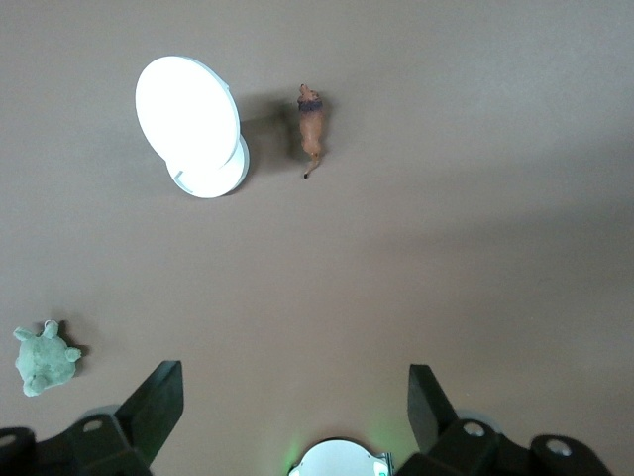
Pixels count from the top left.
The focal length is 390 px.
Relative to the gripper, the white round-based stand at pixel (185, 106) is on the left.
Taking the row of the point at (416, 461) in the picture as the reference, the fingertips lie above it.
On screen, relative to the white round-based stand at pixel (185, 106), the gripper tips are lower.
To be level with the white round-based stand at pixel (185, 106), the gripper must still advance 22.9 cm.
